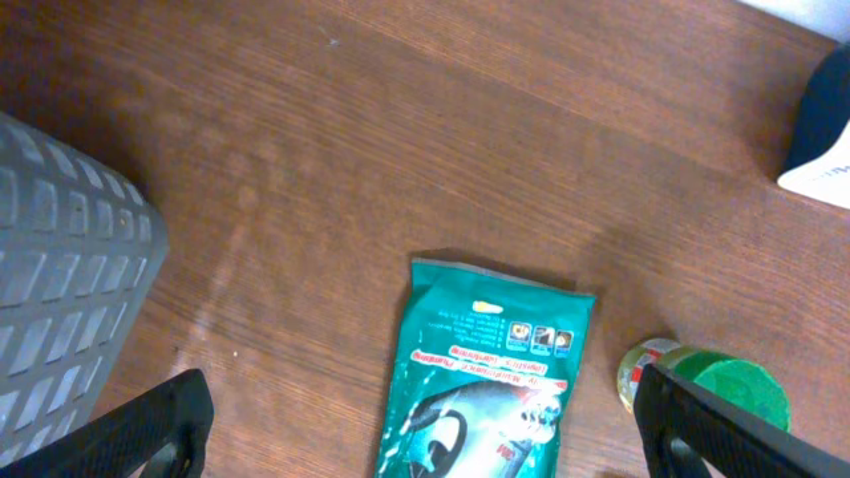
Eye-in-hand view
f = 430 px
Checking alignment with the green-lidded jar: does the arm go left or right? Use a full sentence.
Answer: In the photo, the green-lidded jar is found to the right of the gripper.
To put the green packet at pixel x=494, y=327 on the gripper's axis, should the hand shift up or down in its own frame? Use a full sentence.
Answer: In the tool frame, pointing straight at the green packet at pixel x=494, y=327 requires the gripper to move down.
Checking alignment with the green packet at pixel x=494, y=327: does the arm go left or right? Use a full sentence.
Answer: In the photo, the green packet is found to the right of the gripper.
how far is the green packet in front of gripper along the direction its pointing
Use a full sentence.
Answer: The fingertips would draw level with the green packet after a forward move of 181 millimetres.
